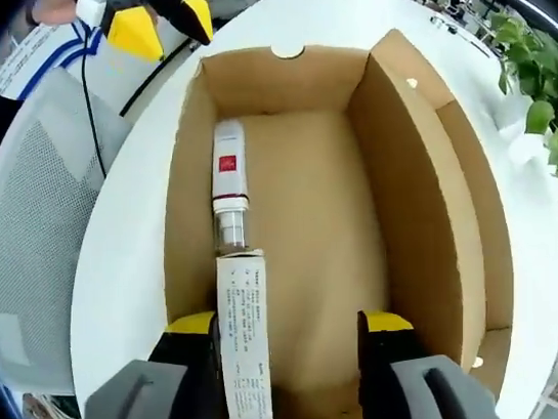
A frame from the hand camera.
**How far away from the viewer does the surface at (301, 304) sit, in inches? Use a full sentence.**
The surface at (301, 304) lies at roughly 6.4 in from the camera.

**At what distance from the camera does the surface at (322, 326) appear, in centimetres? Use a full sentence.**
The surface at (322, 326) sits 15.6 cm from the camera.

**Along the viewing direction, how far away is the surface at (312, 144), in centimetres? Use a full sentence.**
From where the picture was taken, the surface at (312, 144) is about 20.9 cm away.

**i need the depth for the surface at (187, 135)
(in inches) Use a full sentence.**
The camera sees the surface at (187, 135) at a depth of 5.1 in.

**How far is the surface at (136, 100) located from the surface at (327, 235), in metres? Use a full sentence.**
The segment joining the surface at (136, 100) and the surface at (327, 235) has a length of 1.712 m.

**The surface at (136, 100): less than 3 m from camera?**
yes

